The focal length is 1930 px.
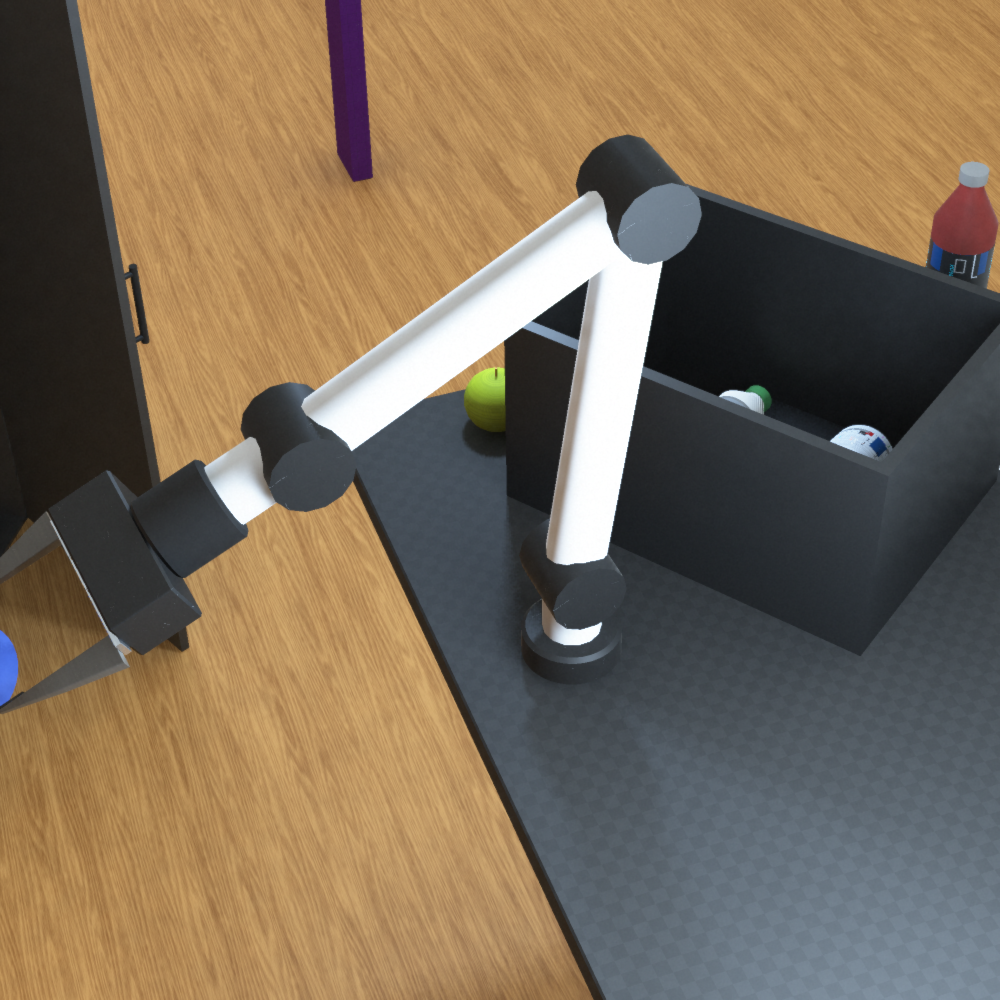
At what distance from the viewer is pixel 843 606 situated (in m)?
1.758

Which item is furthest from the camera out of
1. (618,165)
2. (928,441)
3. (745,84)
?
(745,84)

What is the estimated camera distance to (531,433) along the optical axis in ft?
6.171

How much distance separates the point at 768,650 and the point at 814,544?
4.66 inches

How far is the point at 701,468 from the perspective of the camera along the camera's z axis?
1.767 m

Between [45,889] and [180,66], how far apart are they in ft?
7.267

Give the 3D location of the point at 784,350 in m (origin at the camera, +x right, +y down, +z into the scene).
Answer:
(0.298, -0.157, 2.017)

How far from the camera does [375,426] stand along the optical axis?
59.17 inches

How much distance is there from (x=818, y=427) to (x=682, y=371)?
6.63 inches

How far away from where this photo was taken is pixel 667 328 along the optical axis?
6.887ft

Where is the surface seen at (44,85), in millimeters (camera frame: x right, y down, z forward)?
(-548, -498, 2315)

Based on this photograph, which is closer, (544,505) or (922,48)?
(544,505)

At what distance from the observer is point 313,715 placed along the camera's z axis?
277.6 cm

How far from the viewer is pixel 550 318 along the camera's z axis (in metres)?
1.861

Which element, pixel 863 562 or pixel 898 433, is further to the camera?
pixel 898 433

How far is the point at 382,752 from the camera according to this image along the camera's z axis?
2.721 m

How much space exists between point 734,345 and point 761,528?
13.69 inches

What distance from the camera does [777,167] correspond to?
3.864 metres

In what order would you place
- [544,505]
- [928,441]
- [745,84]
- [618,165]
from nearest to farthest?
1. [618,165]
2. [928,441]
3. [544,505]
4. [745,84]

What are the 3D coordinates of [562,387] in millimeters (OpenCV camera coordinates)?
(59, -106, 1817)

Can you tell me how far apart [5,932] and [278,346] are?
1282mm

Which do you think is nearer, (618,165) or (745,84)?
(618,165)

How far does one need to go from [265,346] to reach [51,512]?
6.371 ft
